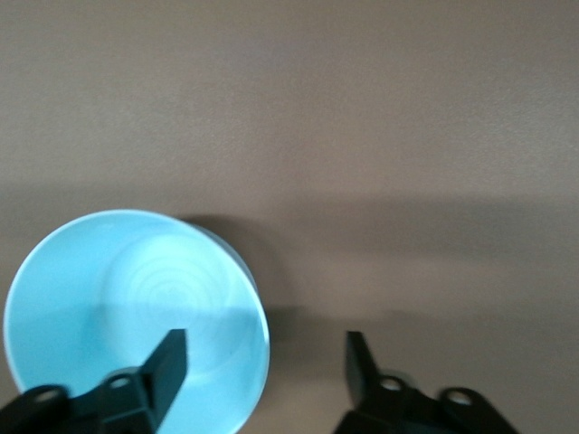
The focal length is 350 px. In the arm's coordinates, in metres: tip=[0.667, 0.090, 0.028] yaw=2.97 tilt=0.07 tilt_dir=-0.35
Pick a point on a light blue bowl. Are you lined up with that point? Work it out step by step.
Light blue bowl: at (118, 278)
Going straight down, the gripper lands at: (268, 345)
Error right in the picture ~ -0.084 m
Error up in the picture ~ 0.026 m
Picture right, in the arm's axes = (cos(yaw), sin(yaw)) = (cos(2.97), sin(2.97)) = (-0.985, 0.171)
Picture up, in the arm's axes = (-sin(yaw), cos(yaw)) = (-0.171, -0.985)
Move = error right * picture right + error up * picture up = -0.084 * (-0.985, 0.171) + 0.026 * (-0.171, -0.985) = (0.078, -0.040) m
New position = tip + move = (0.667, 0.090) + (0.078, -0.040) = (0.745, 0.050) m
Length of the move = sqrt(0.078**2 + (-0.040)**2) = 0.088 m
Lined up (within 0.02 m)? 0.088 >= 0.02, so no
